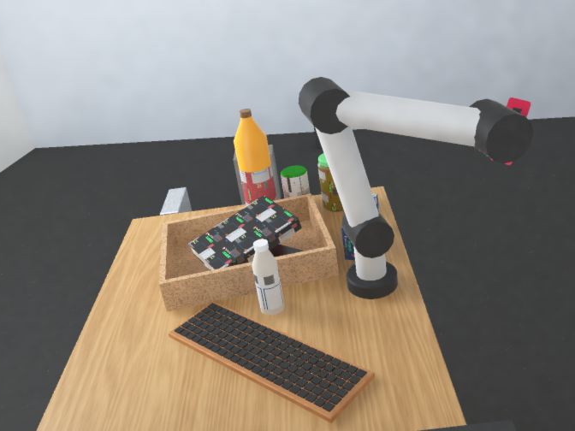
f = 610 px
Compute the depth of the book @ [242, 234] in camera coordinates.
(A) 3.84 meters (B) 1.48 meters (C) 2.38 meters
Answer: B
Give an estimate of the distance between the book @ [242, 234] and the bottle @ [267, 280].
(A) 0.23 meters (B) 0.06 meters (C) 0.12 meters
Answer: A
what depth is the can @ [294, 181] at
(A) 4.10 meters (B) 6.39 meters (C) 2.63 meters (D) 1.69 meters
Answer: D
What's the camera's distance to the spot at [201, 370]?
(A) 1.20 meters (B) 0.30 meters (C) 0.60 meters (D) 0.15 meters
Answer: A
